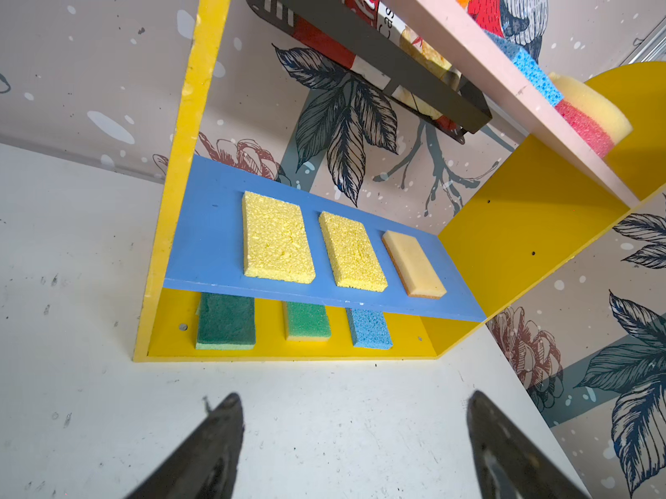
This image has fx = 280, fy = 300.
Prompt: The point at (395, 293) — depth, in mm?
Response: about 401 mm

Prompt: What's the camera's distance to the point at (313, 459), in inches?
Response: about 13.8 in

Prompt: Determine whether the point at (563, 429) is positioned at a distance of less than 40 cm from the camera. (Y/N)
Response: N

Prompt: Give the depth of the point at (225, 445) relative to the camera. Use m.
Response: about 0.086 m

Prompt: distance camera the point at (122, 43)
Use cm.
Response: about 42.5 cm

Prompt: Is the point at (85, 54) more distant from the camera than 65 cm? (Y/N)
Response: N

